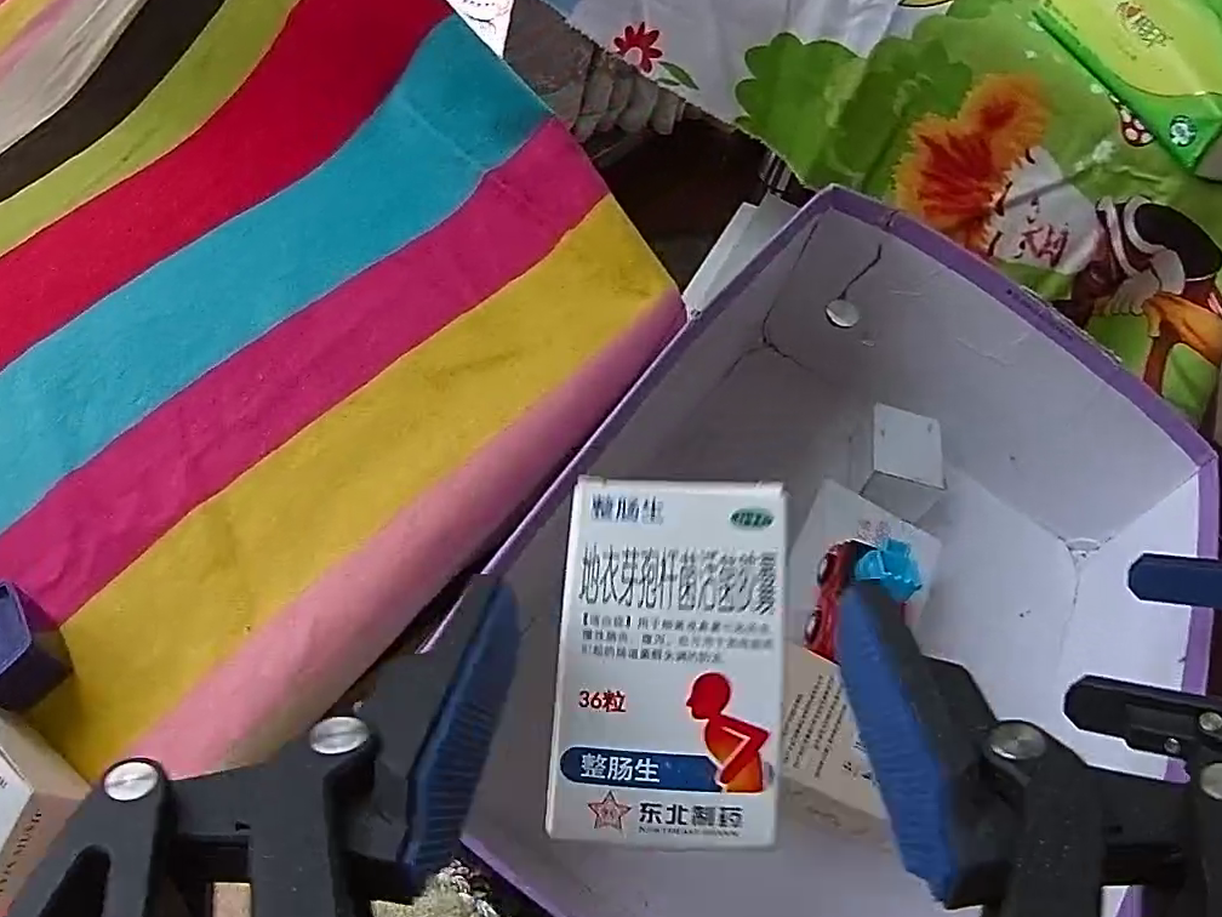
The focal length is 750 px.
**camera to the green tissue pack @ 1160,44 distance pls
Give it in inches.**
The estimated depth of the green tissue pack @ 1160,44 from the camera is 10.4 in.

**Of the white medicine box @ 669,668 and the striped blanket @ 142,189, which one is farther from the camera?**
Between the striped blanket @ 142,189 and the white medicine box @ 669,668, the more distant from the lens is the striped blanket.

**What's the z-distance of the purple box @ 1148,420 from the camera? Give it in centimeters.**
The purple box @ 1148,420 appears at a camera distance of 31.6 cm.

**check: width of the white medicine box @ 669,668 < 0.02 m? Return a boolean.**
false

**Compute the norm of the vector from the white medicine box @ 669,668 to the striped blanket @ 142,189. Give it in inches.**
The estimated distance from the striped blanket @ 142,189 to the white medicine box @ 669,668 is 12.2 in.

